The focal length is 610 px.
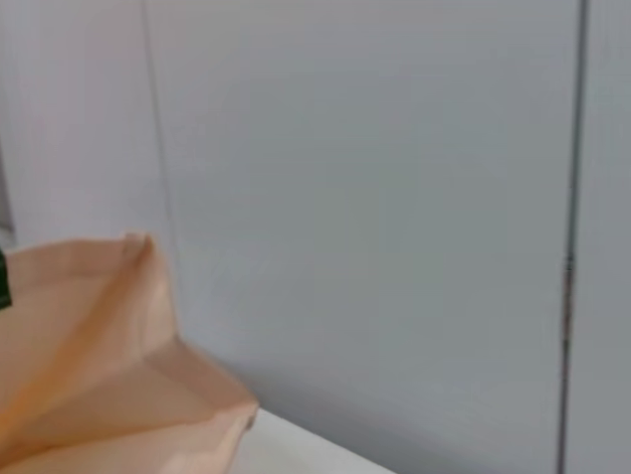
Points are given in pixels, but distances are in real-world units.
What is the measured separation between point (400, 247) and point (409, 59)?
0.124m

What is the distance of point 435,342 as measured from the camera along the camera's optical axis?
42.1 centimetres

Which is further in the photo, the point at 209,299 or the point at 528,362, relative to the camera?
the point at 209,299

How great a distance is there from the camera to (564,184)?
1.078 feet

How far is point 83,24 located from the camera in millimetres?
643

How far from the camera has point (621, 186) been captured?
30.8 cm

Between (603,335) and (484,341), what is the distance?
76 millimetres

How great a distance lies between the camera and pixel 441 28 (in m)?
0.359

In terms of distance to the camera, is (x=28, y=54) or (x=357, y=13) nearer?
(x=357, y=13)

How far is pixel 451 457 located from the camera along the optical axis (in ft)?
1.433

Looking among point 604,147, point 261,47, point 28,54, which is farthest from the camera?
point 28,54

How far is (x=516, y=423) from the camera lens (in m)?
0.390

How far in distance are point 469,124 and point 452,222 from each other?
0.063 m

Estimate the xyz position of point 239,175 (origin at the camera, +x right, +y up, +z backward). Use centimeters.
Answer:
(-6.6, 5.3, -52.6)

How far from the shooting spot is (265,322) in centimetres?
55.2

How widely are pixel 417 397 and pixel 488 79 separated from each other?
231 mm

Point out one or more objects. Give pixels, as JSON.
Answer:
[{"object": "cream bag", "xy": [103, 377]}]

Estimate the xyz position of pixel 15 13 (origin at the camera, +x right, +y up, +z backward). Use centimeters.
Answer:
(-36.2, 27.0, -74.5)
